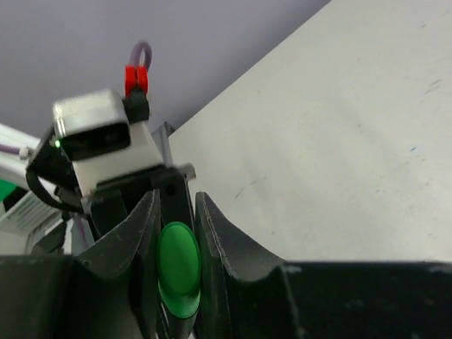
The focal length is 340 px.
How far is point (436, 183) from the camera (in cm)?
36.5
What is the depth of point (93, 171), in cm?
22.2
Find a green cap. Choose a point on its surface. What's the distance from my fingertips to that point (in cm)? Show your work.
Where the fingertips would meet: pixel (179, 177), depth ≈ 14.9 cm
Green cap: pixel (178, 247), depth ≈ 10.3 cm
Ahead = object depth − fingertip depth = 10.3 − 14.9 = -4.6 cm
Right of the fingertips ≈ 0.0 cm
Down from the fingertips ≈ 1.6 cm
Straight-line distance = √(ahead² + right² + down²) = √((-4.6)² + 0.0² + 1.6²) = 4.9 cm
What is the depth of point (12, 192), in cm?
94.4
